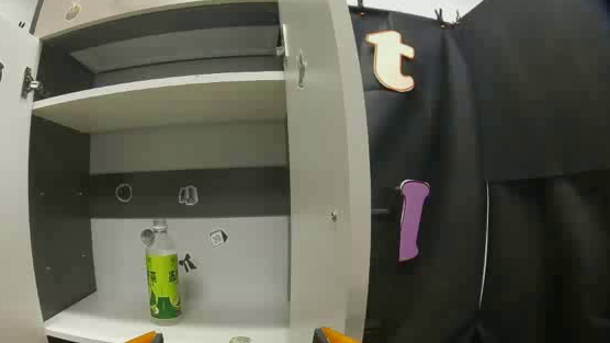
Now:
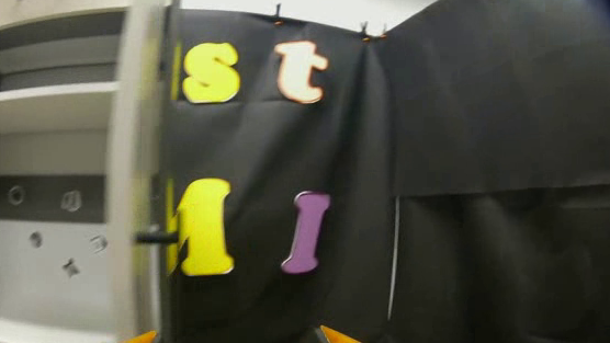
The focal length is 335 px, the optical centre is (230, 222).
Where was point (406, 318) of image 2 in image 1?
[495, 304]
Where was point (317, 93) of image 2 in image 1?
[410, 82]
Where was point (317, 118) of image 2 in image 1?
[412, 107]
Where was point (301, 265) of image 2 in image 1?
[405, 254]
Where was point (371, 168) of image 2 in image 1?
[461, 156]
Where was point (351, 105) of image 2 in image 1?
[440, 93]
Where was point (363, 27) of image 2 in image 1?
[439, 15]
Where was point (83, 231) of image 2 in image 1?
[201, 226]
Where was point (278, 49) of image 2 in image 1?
[369, 39]
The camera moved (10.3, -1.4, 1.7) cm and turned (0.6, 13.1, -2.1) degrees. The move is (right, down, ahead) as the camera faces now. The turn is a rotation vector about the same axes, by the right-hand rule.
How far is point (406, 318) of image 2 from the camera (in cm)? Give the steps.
Match in image 1: (495, 304)
Lens distortion: too large to triangulate
Depth by eye ≈ 100.2 cm
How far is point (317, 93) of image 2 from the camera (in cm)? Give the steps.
Match in image 1: (410, 82)
Lens distortion: too large to triangulate
Depth by eye ≈ 104.2 cm
